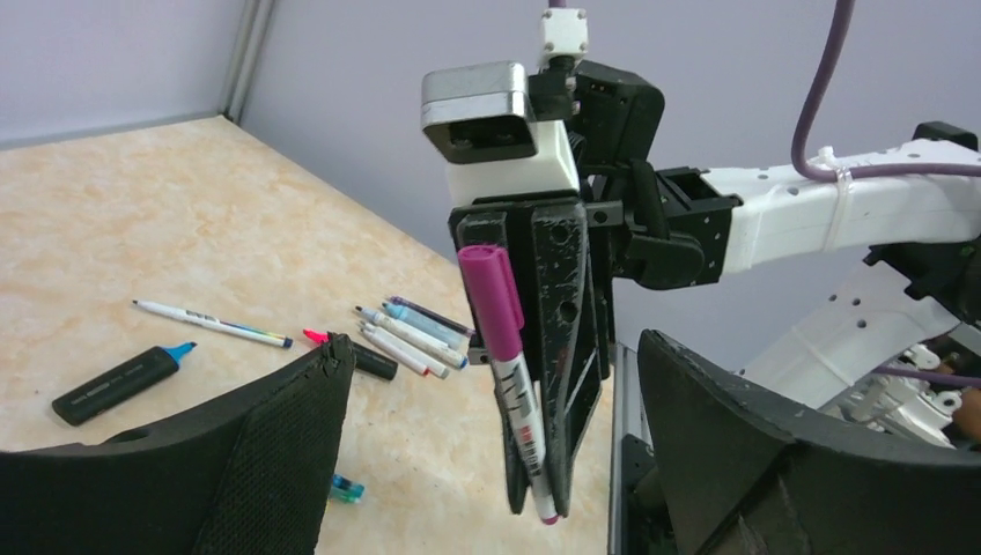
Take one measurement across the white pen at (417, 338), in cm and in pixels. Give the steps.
True span: about 12.6 cm
Edges: (367, 309), (464, 365)
Span in the image = sqrt((464 - 367)^2 + (365 - 309)^2) = 112 px
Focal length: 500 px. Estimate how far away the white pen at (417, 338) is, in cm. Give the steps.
Depth = focal length * true span / span in the image = 500 * 12.6 / 112 = 56.2 cm
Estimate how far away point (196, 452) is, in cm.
7.0
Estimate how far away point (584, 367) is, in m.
0.233
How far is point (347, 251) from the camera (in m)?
0.642
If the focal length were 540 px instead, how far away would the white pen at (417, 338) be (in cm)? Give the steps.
Depth = focal length * true span / span in the image = 540 * 12.6 / 112 = 60.8 cm
